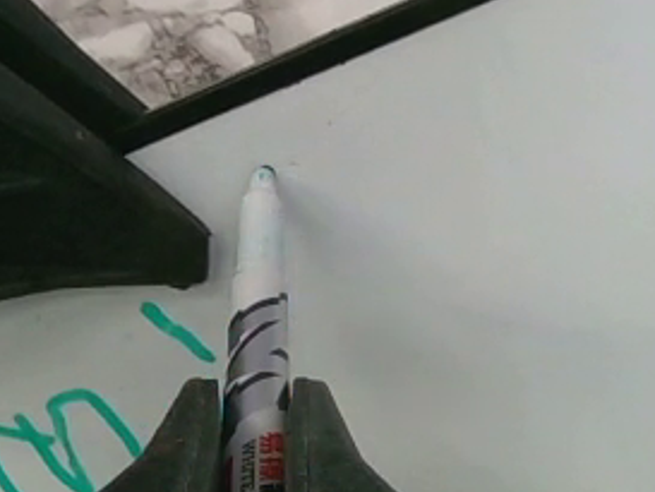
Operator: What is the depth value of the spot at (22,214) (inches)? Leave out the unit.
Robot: 6.6
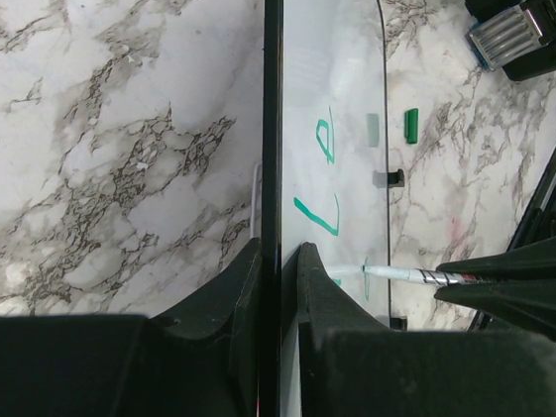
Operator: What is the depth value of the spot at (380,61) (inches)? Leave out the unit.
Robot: 15.5
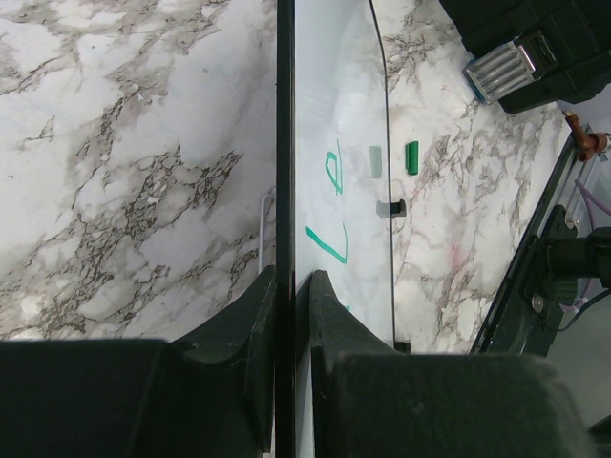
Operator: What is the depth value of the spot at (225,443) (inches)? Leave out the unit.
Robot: 2.6
